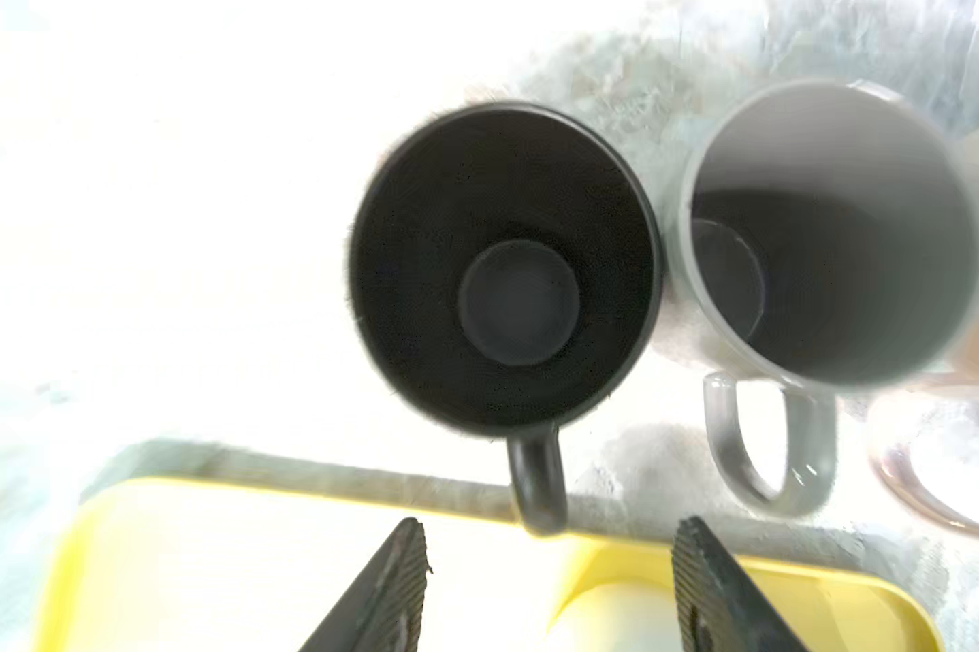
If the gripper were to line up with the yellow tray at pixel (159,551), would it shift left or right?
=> left
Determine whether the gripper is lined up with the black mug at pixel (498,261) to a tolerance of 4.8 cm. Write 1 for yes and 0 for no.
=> 1
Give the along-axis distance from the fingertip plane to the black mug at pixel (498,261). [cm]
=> ~14.7 cm
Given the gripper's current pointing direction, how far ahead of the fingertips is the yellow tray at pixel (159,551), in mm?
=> ~74 mm
